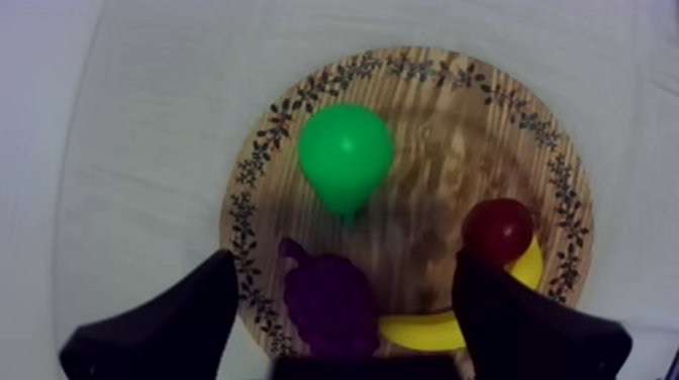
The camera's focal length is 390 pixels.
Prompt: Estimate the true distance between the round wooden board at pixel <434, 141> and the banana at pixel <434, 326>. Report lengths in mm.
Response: about 154 mm

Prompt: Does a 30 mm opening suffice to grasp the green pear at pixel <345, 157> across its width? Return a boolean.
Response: false

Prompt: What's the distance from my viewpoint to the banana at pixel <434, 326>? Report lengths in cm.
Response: about 30.0 cm

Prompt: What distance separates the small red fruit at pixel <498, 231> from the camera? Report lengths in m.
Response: about 0.278 m

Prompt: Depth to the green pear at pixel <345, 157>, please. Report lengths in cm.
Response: about 27.4 cm

